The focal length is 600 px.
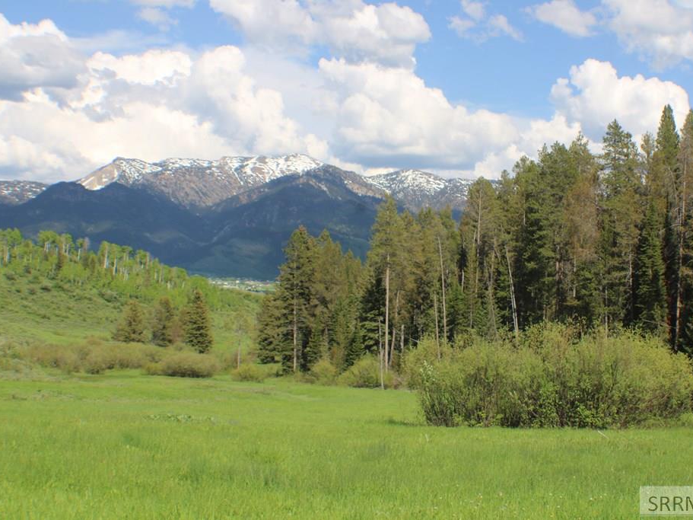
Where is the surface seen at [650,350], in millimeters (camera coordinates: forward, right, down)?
(29261, 15028, 4485)

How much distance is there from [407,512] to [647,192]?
192ft

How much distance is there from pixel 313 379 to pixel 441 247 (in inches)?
931

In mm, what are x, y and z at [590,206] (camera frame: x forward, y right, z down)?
(56341, 23225, -5058)

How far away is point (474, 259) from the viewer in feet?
258

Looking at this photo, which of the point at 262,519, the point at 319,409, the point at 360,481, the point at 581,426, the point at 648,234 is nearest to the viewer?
the point at 262,519

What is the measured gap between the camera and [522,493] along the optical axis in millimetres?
10569

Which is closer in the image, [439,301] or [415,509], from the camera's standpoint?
[415,509]

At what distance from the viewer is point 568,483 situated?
38.5 ft

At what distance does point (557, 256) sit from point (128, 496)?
56.1 metres

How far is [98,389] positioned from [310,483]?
135 ft

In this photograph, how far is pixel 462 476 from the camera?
12.4 metres

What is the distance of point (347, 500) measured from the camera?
982 centimetres

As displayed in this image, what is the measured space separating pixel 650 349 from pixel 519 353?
27.3 ft

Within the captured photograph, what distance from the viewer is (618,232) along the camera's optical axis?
185ft

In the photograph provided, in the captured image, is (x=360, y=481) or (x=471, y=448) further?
(x=471, y=448)

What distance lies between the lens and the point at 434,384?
26617 millimetres

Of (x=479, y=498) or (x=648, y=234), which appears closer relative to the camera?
(x=479, y=498)

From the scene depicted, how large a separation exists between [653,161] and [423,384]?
45024 mm

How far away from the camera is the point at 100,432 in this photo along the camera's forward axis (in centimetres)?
1793

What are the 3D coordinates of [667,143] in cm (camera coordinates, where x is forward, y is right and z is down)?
(7172, 3898, -1413)

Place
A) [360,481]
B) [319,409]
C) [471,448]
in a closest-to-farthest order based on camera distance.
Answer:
[360,481] → [471,448] → [319,409]

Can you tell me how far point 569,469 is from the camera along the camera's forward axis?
13384 millimetres
